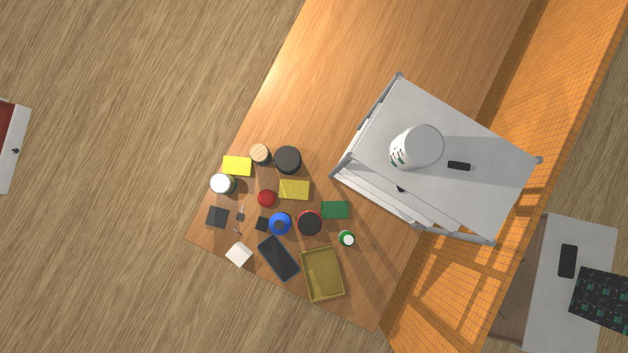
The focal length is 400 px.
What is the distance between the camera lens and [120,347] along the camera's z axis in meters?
2.18

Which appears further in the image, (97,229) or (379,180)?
(97,229)

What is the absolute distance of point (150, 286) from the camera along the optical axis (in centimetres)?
220.1

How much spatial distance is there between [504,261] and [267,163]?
0.74 meters

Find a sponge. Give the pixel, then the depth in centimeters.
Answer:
(237, 166), 129.7 centimeters

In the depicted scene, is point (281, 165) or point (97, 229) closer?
point (281, 165)

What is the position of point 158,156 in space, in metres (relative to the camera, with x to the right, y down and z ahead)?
(-0.879, -0.113, 2.247)

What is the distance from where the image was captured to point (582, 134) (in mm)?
2321

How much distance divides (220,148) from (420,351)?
1560 mm

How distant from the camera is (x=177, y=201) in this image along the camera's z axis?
2234mm

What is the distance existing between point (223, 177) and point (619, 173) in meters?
2.33

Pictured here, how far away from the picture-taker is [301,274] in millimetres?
1320

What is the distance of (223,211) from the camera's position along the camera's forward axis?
4.324ft

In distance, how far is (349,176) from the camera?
1.15 m

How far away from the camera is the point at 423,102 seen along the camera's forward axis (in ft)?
2.57

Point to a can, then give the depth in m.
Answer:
(416, 148), 0.666 m

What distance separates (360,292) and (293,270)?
0.773 ft

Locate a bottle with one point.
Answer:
(280, 223)

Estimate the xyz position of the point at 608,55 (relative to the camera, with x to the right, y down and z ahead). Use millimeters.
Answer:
(682, -280, 922)

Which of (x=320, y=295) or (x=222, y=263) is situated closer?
(x=320, y=295)
